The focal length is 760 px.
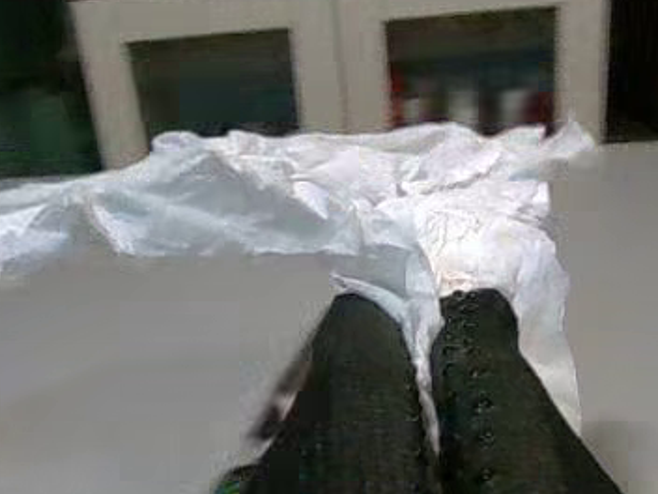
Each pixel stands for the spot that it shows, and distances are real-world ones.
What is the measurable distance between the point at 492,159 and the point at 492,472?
3.23 inches

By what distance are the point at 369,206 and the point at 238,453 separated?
179 millimetres

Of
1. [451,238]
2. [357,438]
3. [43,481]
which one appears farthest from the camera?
[43,481]

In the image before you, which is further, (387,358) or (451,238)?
(451,238)

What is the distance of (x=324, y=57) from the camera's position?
103.8 centimetres

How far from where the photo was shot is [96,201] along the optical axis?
0.371 ft

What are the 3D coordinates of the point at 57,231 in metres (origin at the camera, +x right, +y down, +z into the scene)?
(-0.040, -0.002, 0.112)

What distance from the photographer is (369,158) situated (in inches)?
5.19

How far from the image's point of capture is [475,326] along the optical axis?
8.0cm

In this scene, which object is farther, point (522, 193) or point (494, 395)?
point (522, 193)

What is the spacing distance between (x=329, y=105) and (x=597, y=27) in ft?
1.220

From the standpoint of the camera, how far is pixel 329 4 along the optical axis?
101.5cm

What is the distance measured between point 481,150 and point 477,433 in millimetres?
81

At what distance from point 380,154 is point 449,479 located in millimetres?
76

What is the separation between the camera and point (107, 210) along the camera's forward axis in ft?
0.370

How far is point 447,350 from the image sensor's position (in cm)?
7.8

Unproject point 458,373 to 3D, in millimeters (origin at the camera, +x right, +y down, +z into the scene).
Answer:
(13, 12, 73)

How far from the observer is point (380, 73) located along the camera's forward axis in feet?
3.397

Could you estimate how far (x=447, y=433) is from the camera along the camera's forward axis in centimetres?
6.9

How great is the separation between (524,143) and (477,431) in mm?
88

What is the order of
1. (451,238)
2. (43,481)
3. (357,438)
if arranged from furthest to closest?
(43,481) → (451,238) → (357,438)

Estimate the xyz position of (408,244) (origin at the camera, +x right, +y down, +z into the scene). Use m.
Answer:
(0.010, 0.000, 0.099)
